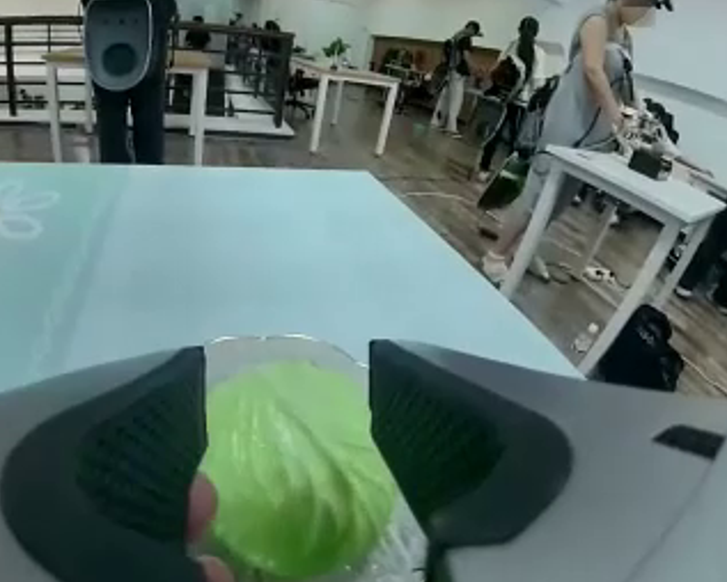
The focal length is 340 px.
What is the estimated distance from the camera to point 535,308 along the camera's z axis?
5.743 feet

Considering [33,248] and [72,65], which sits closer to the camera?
[33,248]

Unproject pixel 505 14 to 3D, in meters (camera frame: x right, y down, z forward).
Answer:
(2.306, -3.734, 3.942)

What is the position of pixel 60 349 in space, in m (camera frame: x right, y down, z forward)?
(-0.190, 0.052, 0.179)

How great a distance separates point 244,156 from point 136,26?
4.722 feet

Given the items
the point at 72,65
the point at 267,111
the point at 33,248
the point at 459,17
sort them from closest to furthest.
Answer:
the point at 33,248, the point at 72,65, the point at 267,111, the point at 459,17

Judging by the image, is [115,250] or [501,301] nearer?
[115,250]

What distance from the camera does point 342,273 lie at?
1.080 feet

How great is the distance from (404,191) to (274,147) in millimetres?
1144

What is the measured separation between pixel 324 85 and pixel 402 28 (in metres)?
3.496

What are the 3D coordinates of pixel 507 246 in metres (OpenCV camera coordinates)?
(0.767, -0.208, 1.844)

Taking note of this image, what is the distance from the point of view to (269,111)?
3011mm

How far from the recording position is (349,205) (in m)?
0.440

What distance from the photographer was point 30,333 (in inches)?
6.89

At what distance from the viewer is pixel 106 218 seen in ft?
0.934

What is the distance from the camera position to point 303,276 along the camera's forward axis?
1.023ft

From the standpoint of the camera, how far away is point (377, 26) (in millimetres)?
4545

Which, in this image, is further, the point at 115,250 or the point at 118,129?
the point at 118,129

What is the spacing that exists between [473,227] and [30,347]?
91.70 inches

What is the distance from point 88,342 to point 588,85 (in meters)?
1.801

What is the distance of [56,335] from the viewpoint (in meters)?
0.184

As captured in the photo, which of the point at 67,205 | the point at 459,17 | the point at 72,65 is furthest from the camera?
the point at 459,17

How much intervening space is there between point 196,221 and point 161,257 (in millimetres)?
69
